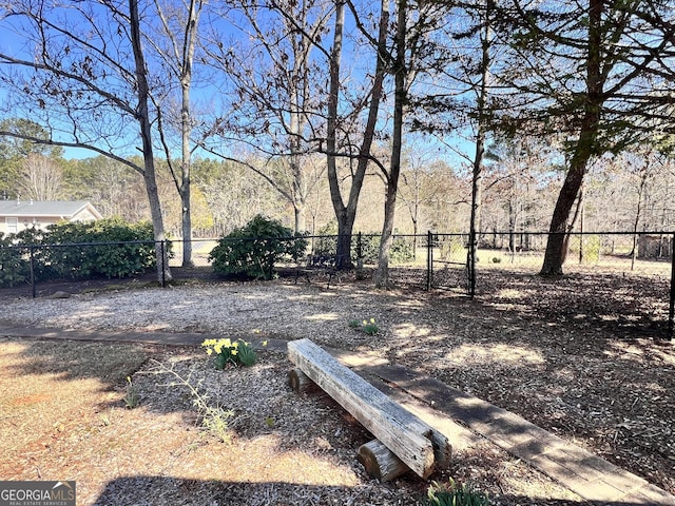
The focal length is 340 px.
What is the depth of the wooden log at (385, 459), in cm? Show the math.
Endpoints: (360, 445), (396, 478)
Physical size ≈ 24.5 cm
Size in the image = √((396 - 360)² + (478 - 445)²) = 49 px
Depth = focal length · physical size / size in the image = 340 · 24.5 / 49 = 170.0 cm
